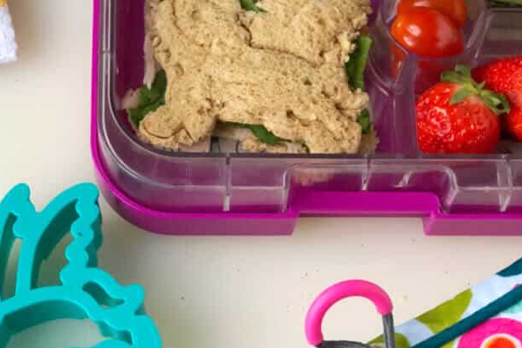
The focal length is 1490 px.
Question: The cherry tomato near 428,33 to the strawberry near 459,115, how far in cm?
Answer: 3.9

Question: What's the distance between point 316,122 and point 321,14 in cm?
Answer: 5.0

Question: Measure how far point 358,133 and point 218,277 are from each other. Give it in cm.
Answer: 8.3

